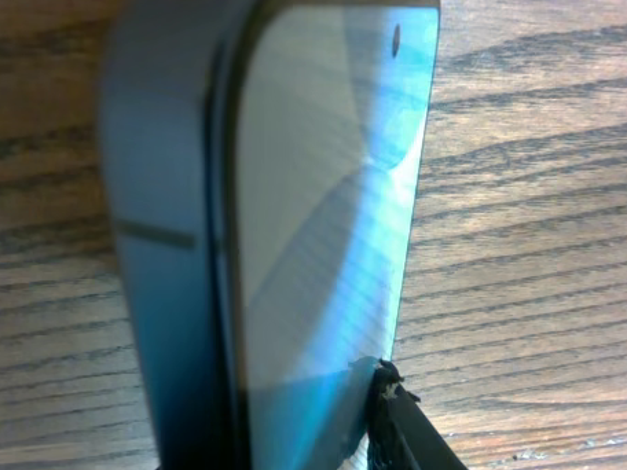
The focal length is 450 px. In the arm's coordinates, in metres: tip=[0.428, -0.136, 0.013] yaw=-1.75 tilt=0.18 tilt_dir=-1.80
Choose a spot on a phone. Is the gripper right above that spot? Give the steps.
Phone: at (267, 92)
Where the gripper would land: (276, 345)
Gap right in the picture ~ -0.003 m
Gap up in the picture ~ 0.062 m
Picture right, in the arm's axes = (cos(yaw), sin(yaw)) = (cos(-1.75), sin(-1.75)) = (-0.178, -0.984)
Picture up, in the arm's axes = (-sin(yaw), cos(yaw)) = (0.984, -0.178)
Move = gap right * picture right + gap up * picture up = -0.003 * (-0.178, -0.984) + 0.062 * (0.984, -0.178) = (0.062, -0.008) m
Goal = tip + move = (0.428, -0.136) + (0.062, -0.008) = (0.490, -0.144) m
Distance to move = sqrt(0.062**2 + (-0.008)**2) = 0.063 m
Lined up (within 0.02 m)? 0.063 >= 0.02, so no
